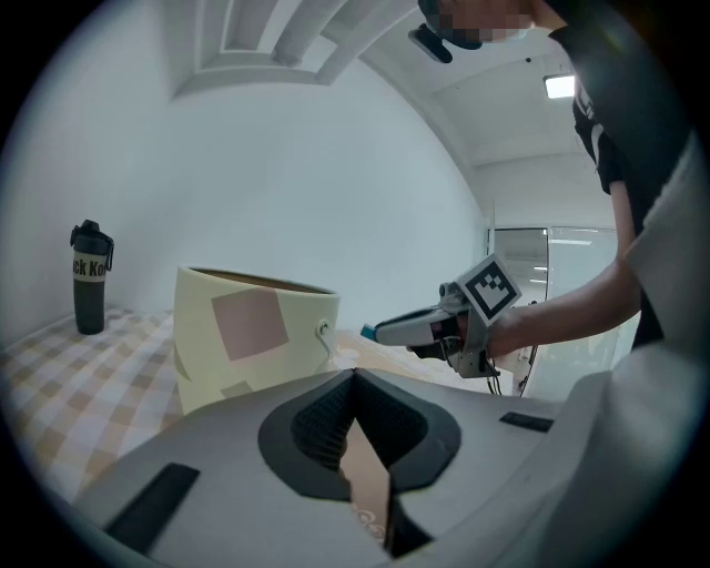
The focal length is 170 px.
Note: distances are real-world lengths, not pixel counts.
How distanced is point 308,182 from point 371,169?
1.157 feet

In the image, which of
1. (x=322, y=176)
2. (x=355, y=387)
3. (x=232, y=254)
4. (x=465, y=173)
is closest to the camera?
(x=355, y=387)

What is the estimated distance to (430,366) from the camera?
1.534 feet

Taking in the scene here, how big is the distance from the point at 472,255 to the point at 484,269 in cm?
198.9

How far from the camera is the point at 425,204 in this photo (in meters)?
1.034

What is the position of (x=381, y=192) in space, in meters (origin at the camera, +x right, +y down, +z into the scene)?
(0.126, -0.462, 0.781)

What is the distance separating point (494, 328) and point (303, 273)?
1.843 ft

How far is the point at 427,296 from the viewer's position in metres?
1.139

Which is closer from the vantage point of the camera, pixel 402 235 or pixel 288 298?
pixel 288 298

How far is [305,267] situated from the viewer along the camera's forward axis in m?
0.593

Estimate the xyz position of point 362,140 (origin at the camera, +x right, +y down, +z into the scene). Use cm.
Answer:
(3.0, -70.8, 67.7)

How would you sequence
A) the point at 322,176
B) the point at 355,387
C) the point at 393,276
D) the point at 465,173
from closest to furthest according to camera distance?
the point at 355,387, the point at 322,176, the point at 393,276, the point at 465,173

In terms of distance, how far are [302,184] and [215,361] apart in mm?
627

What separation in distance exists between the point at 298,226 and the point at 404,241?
60.1 cm

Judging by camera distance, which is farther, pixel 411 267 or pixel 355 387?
pixel 411 267

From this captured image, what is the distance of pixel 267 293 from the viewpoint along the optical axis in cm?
10.3

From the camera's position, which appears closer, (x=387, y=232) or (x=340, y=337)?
(x=340, y=337)

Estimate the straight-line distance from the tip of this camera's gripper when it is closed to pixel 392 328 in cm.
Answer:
11.1

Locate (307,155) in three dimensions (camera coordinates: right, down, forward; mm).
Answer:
(-186, -492, 539)

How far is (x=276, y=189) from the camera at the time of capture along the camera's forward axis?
1.621ft

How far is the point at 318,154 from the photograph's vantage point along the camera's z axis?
0.564 metres

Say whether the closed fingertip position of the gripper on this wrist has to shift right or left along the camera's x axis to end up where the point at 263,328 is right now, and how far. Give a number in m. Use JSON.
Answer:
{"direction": "left", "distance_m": 0.070}

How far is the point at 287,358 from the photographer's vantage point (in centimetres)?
11.5

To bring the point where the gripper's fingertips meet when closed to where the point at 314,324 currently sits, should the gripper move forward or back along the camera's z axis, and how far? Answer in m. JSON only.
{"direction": "forward", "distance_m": 0.021}

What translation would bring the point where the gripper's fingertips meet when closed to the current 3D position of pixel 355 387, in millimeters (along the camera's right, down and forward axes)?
(-8, 13, -14)

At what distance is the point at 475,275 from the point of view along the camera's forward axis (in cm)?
17.5

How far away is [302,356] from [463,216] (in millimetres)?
1946
